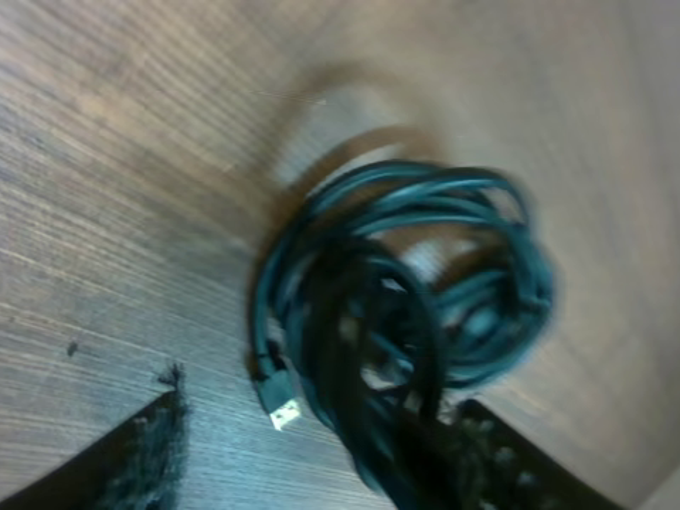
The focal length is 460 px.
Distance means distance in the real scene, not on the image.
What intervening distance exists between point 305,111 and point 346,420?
0.292ft

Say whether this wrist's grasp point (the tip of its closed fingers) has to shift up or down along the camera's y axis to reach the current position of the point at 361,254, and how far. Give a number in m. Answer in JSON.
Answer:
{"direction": "up", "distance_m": 0.034}

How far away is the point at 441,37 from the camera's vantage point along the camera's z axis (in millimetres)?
149

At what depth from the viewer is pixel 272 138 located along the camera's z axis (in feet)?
0.448

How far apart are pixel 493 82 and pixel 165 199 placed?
12.3cm

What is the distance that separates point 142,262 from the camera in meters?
0.135

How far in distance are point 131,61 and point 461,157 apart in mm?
120

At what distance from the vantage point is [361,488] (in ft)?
0.873

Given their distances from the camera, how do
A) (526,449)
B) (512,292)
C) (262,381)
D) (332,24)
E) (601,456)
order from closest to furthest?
(526,449), (332,24), (262,381), (512,292), (601,456)

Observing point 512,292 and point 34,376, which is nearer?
point 34,376

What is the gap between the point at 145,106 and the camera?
0.378 ft

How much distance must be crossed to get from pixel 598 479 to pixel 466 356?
44.6 centimetres

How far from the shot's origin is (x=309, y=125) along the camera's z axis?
0.141 m

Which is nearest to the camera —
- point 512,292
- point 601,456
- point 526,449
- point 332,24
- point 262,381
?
point 526,449

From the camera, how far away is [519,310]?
21.7cm

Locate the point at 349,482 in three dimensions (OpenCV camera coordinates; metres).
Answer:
(0.005, 0.128, 0.256)

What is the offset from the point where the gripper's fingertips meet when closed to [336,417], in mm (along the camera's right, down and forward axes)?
(3, 10, 29)

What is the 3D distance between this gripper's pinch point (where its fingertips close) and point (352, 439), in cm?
2.7

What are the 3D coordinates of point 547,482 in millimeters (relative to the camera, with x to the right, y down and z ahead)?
(28, 31, 63)

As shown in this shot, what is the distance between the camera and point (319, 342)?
5.45 inches

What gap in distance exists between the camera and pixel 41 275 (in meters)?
0.122

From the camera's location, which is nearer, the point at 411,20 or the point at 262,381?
the point at 411,20

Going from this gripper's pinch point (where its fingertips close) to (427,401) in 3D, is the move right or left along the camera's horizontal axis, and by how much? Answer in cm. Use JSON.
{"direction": "right", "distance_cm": 2.9}

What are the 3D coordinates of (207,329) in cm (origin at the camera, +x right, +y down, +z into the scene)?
(-4.6, 2.6, 15.8)

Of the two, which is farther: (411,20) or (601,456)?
(601,456)

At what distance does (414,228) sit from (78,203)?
0.118 metres

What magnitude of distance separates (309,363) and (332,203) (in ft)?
0.174
